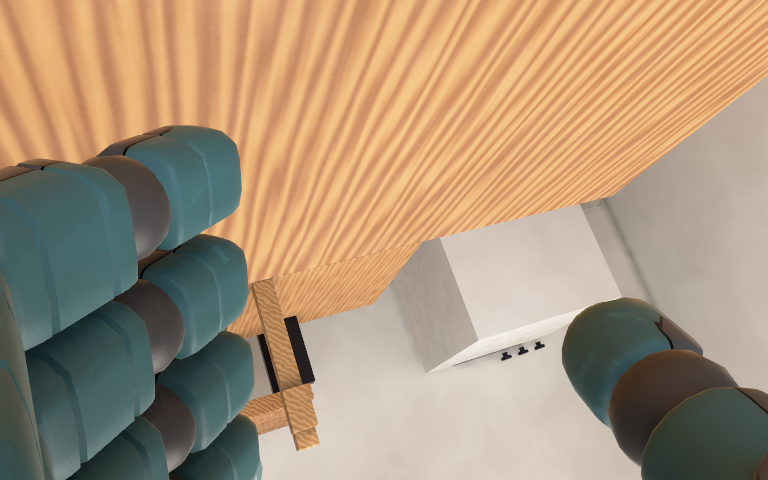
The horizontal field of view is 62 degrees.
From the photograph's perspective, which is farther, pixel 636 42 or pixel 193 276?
pixel 636 42

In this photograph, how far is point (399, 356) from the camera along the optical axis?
318.1cm

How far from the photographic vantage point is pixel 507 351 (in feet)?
10.926

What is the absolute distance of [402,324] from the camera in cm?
324.8

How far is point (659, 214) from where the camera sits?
3454 mm

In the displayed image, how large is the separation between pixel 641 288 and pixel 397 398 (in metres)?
1.593

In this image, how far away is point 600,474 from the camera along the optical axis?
10.507 ft

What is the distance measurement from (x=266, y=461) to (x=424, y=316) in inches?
37.55

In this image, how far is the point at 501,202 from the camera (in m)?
0.719

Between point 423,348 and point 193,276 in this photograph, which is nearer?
point 193,276

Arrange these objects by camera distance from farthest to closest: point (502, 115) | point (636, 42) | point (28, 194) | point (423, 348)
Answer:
point (423, 348)
point (502, 115)
point (636, 42)
point (28, 194)

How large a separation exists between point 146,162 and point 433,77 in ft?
1.006

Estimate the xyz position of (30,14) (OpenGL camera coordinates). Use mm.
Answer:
(-144, 92, -262)

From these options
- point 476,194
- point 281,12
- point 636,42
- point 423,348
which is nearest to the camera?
point 281,12

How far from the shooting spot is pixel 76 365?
0.374 ft

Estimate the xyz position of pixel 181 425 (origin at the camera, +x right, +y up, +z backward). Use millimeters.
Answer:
(-47, -43, -150)

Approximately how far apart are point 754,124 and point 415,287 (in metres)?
1.654

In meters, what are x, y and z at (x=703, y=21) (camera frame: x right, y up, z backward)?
(0.231, 0.158, -0.466)

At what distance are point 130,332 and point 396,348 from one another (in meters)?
3.113

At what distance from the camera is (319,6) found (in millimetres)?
315

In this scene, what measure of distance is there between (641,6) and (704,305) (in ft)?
10.756

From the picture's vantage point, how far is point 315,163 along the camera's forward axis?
1.557ft

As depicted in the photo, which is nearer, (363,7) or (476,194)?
(363,7)
